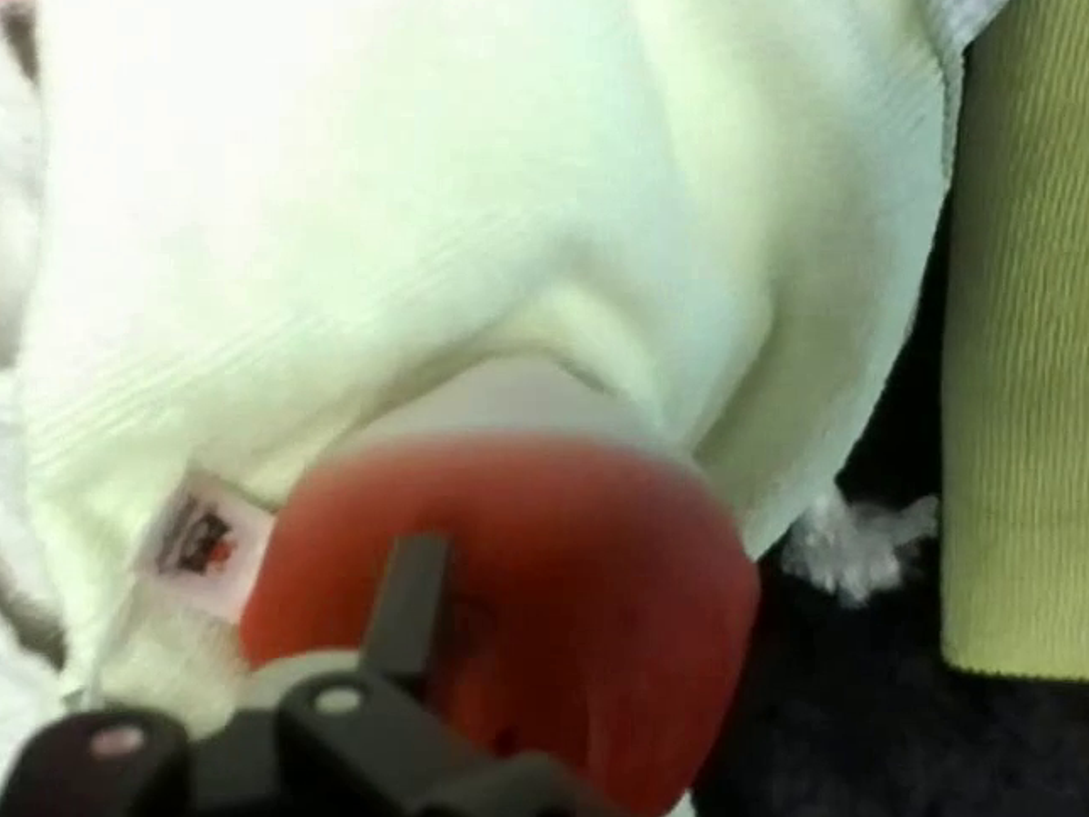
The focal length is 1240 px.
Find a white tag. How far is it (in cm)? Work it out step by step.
Location: (200, 559)
Edges: (182, 605), (228, 489)
Span in the image = sqrt((228 - 182)**2 + (605 - 489)**2) = 125 px
True span ~ 2.0 cm
Distance from the camera = focal length * true span / span in the image = 1240 * 2.0 / 125 = 19.8 cm
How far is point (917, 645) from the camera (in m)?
0.284
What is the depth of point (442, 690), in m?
0.142
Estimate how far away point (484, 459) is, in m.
0.170
